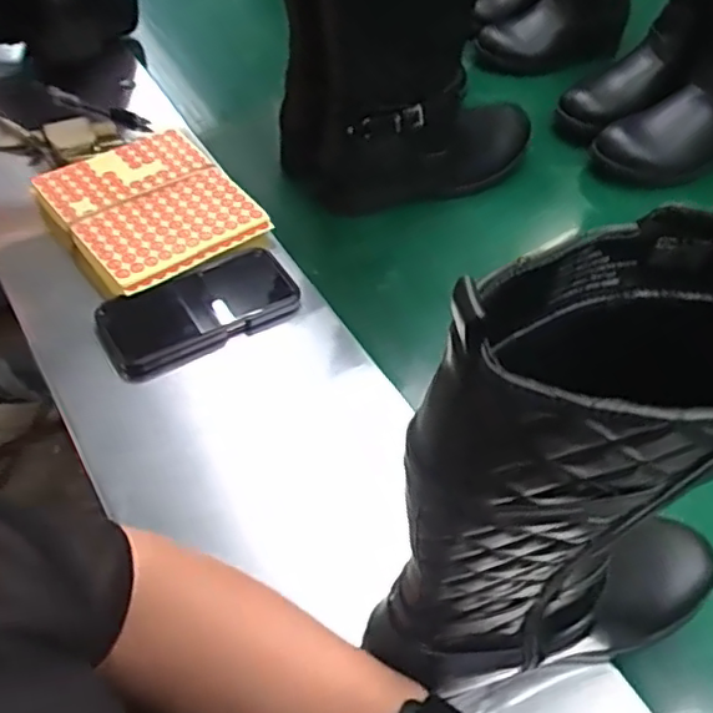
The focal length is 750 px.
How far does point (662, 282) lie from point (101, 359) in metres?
0.464

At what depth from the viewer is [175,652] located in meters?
0.379

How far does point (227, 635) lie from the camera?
383mm

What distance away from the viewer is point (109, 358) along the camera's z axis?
24.10 inches

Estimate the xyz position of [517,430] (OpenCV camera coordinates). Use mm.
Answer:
(48, 22, 220)

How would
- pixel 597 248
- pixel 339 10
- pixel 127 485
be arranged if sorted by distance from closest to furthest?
1. pixel 597 248
2. pixel 127 485
3. pixel 339 10

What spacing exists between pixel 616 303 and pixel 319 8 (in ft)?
1.596

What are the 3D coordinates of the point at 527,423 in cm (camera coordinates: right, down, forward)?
(5.0, 1.9, 21.5)

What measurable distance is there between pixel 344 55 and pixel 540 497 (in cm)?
52.9

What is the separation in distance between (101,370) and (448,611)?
364 mm

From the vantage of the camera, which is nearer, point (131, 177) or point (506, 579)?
point (506, 579)

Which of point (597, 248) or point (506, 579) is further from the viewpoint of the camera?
point (506, 579)

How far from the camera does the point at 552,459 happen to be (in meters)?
0.229

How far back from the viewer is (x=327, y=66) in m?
0.682

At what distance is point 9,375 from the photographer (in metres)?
1.203

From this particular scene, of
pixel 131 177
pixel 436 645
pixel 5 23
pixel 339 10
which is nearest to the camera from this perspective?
pixel 436 645

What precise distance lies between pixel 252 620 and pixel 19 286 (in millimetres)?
662

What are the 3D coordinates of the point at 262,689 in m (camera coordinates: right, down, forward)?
(-0.048, 0.170, 0.380)

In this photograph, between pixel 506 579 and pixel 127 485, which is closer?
pixel 506 579

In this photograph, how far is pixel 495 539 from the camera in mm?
290

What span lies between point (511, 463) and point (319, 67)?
0.549 metres

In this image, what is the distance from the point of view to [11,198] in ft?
2.716

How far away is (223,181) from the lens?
73.5 centimetres
